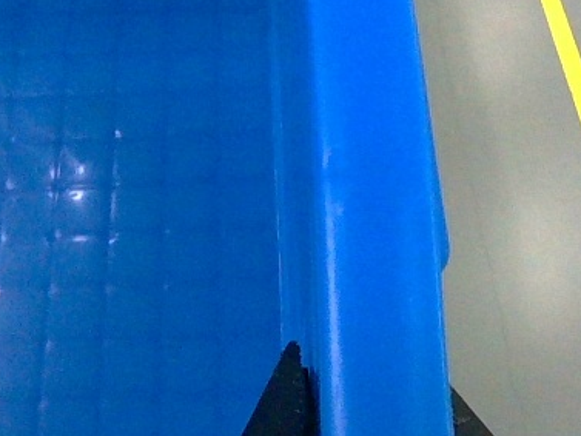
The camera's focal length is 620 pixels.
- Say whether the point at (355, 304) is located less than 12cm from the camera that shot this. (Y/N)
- Y
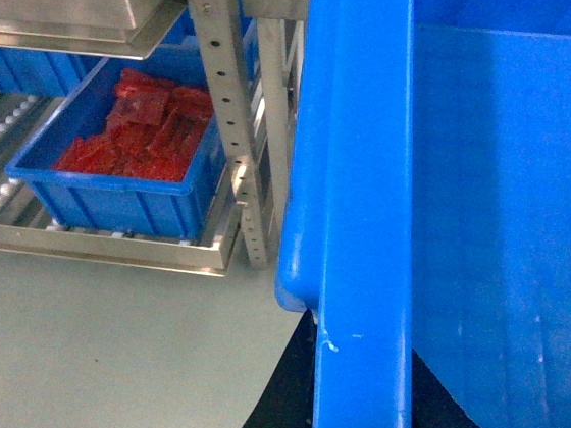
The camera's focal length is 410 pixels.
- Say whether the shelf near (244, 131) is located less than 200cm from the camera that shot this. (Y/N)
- Y
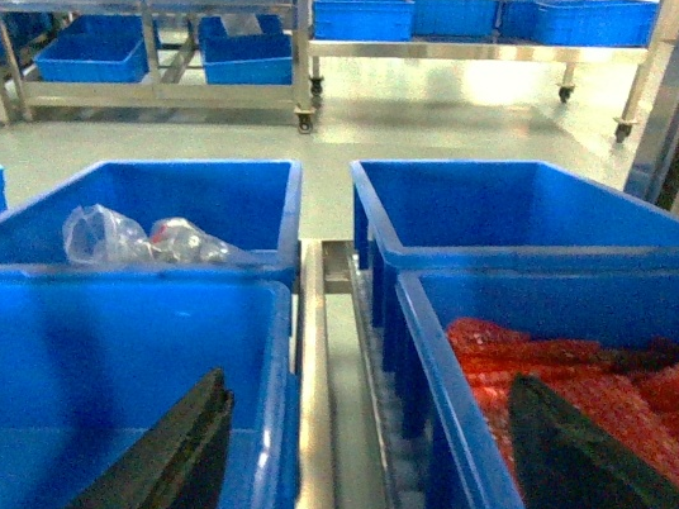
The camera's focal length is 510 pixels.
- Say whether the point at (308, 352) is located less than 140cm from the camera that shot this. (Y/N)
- Y
